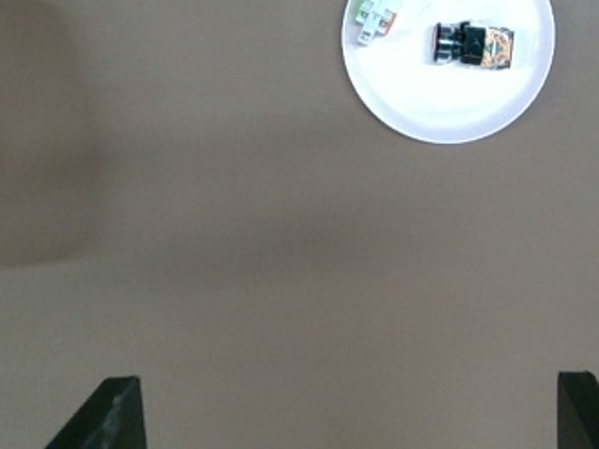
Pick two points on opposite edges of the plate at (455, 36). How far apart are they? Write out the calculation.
Actual size: about 18.6 cm
Endpoints: (342, 36), (554, 36)
Size in the image = 554 - 342 = 212 px
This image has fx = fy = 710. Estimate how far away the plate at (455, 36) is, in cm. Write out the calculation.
Distance from the camera = focal length * actual size / size in the image = 710 * 18.6 / 212 = 62.3 cm
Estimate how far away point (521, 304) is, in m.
0.660
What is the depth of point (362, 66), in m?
0.622
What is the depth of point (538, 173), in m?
0.643
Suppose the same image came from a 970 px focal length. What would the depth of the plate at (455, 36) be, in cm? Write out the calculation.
Distance from the camera = focal length * actual size / size in the image = 970 * 18.6 / 212 = 85.1 cm
